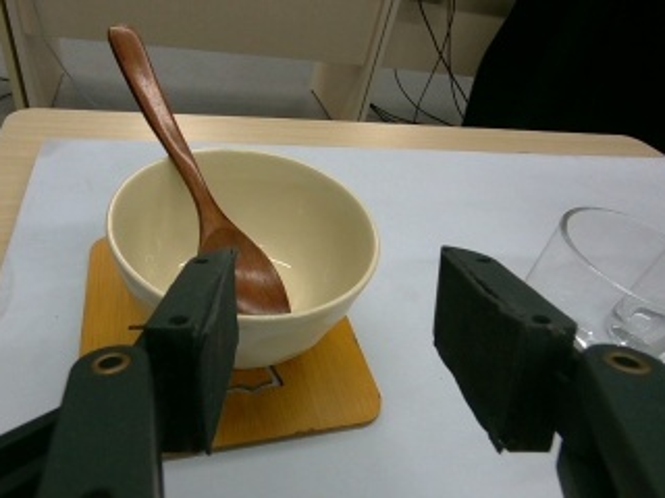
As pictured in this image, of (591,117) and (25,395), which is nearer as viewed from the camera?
(25,395)

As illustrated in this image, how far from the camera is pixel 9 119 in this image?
15.00 inches

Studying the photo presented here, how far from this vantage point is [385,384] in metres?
0.235

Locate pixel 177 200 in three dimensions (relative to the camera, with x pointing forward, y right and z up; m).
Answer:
(0.232, -0.082, 0.026)

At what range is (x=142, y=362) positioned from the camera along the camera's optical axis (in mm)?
65

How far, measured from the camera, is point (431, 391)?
9.38 inches

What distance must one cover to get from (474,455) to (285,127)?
0.361m

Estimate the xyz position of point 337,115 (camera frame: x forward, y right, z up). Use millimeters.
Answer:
(2021, 20, 599)

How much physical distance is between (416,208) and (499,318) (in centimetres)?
29.8

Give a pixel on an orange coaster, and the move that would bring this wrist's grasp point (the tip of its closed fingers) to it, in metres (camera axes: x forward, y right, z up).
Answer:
(308, 391), offset (0.103, -0.013, -0.061)

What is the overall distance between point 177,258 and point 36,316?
75 millimetres

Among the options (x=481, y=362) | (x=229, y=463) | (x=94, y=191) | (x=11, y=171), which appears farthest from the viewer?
(x=11, y=171)

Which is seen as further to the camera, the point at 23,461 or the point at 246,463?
the point at 246,463

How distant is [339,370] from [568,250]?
0.401ft

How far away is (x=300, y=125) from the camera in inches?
19.06

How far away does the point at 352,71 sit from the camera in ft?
6.055

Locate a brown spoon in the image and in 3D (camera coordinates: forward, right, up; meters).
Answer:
[194, 187], at (0.219, -0.069, 0.030)

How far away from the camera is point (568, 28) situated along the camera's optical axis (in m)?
1.380

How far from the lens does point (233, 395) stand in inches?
8.10
